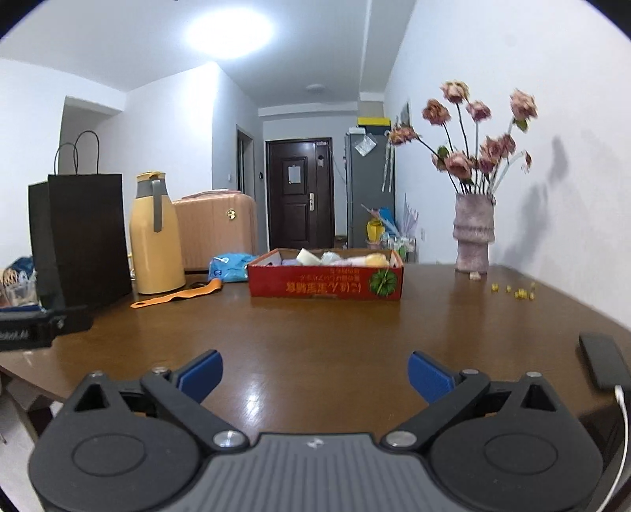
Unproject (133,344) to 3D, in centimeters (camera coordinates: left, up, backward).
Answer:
(29.5, -9.5, -40.1)

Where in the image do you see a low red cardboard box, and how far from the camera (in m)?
(325, 284), 0.591 m

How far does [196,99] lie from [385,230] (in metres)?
2.547

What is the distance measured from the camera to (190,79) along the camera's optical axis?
2.528m

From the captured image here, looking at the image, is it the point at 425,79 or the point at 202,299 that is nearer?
the point at 202,299

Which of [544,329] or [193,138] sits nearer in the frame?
[544,329]

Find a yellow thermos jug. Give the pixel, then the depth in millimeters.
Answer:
(156, 236), 630 millimeters

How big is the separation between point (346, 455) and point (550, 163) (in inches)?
35.90

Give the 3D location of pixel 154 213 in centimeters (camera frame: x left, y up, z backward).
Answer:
(37.4, 16.6, -59.0)

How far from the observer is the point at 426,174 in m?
1.904

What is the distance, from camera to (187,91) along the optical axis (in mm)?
2568

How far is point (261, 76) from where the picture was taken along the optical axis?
3.047 metres

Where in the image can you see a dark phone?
[603, 364]

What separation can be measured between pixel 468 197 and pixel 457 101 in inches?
11.00

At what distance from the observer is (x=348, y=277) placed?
0.579 metres

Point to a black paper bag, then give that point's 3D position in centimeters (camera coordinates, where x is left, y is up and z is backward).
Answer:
[81, 236], at (52.5, 10.8, -49.3)

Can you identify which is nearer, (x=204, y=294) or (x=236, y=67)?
(x=204, y=294)

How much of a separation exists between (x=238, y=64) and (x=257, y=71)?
1.066 ft

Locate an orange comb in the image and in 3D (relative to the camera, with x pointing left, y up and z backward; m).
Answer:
(178, 296), at (0.318, -0.027, -0.620)

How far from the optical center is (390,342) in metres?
0.405

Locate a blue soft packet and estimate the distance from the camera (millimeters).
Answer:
(229,266), 746 millimeters

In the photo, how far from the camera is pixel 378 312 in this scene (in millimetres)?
518

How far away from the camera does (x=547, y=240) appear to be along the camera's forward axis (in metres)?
0.645
